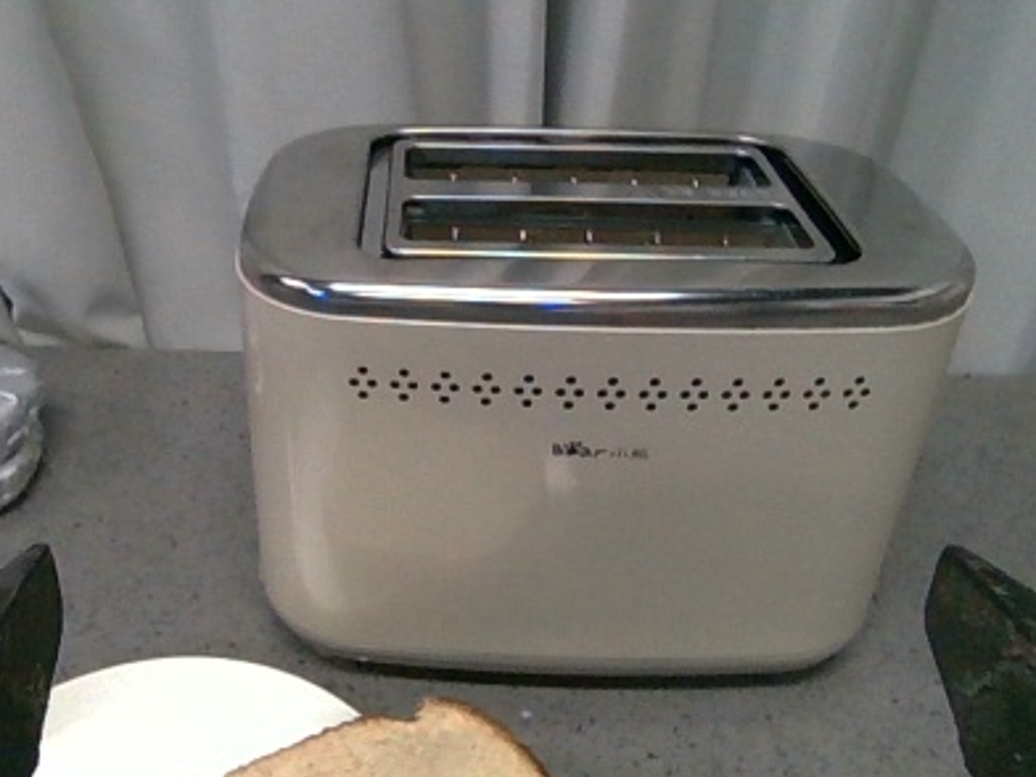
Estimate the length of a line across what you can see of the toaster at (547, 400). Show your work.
Physical size ~ 23.4 cm
Endpoints: (248, 393), (930, 411)
Size in the image = sqrt((930 - 248)**2 + (411 - 393)**2) = 682 px
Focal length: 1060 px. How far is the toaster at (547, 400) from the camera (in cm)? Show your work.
Distance = focal length * physical size / size in the image = 1060 * 23.4 / 682 = 36.4 cm
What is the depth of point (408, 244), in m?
0.355
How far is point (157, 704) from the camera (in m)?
0.406
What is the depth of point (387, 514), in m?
0.379
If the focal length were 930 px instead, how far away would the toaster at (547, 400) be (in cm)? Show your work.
Distance = focal length * physical size / size in the image = 930 * 23.4 / 682 = 31.9 cm
